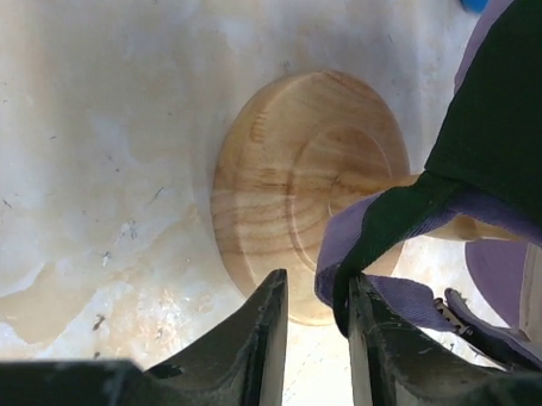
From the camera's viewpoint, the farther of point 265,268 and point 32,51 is point 265,268.
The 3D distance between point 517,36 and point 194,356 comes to 15 cm.
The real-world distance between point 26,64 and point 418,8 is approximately 28 cm.
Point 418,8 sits 36 cm from the camera.
